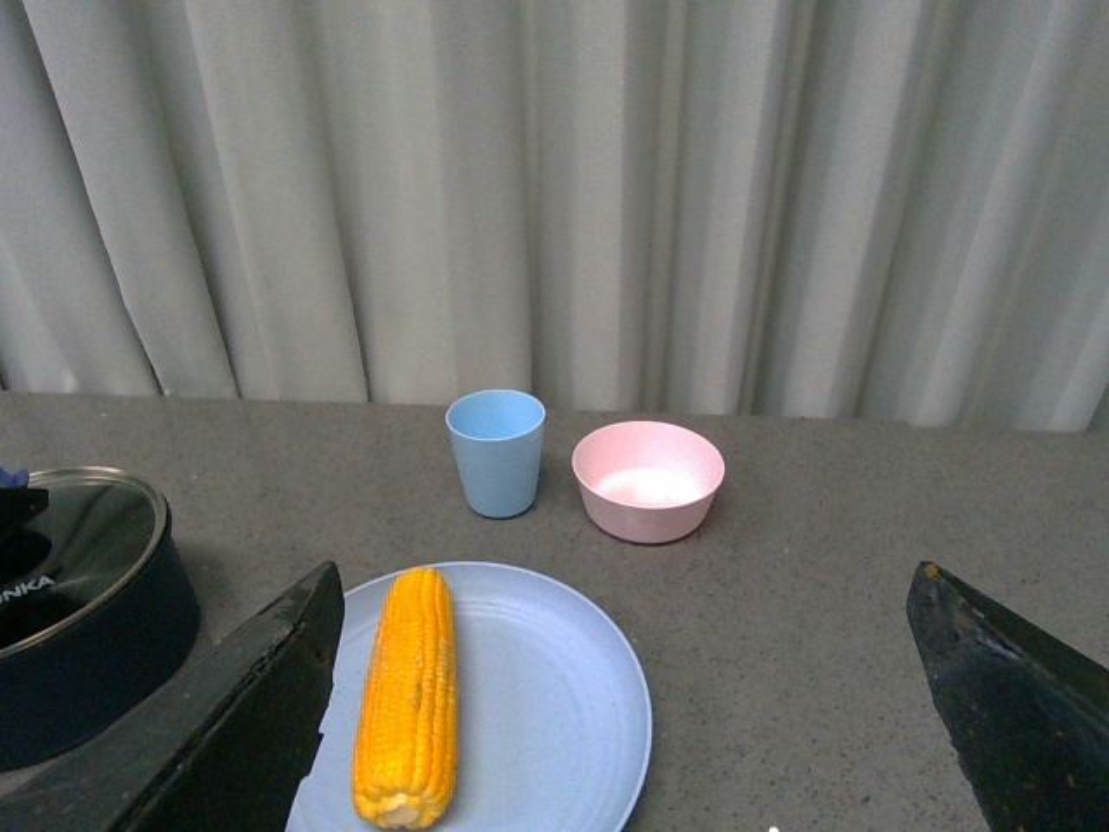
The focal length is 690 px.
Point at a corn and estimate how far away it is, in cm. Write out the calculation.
Pixel: (406, 746)
Edge pixels: (364, 697), (456, 697)
Size in the image = 456 − 364 = 92 px
True size ≈ 4.8 cm
Distance from the camera = focal length × true size / size in the image = 690 × 4.8 / 92 = 36.0 cm
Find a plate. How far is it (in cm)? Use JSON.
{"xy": [551, 685], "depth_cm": 41.4}
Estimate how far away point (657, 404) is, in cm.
75.2
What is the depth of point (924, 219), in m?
0.634
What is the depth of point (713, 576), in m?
0.504
